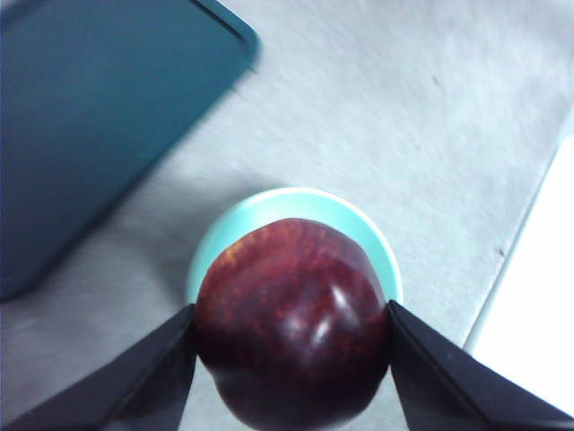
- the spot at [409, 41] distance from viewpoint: 38 cm
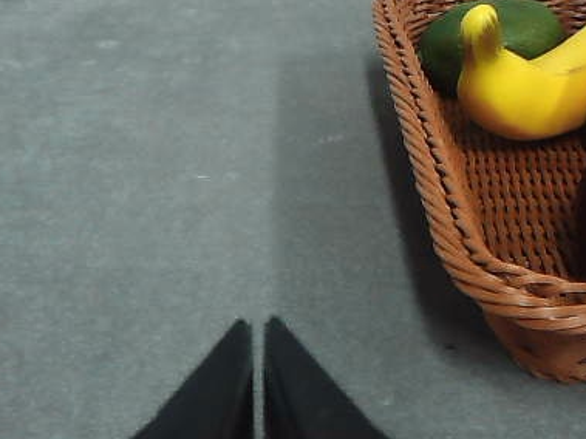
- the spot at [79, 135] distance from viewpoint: 41 cm
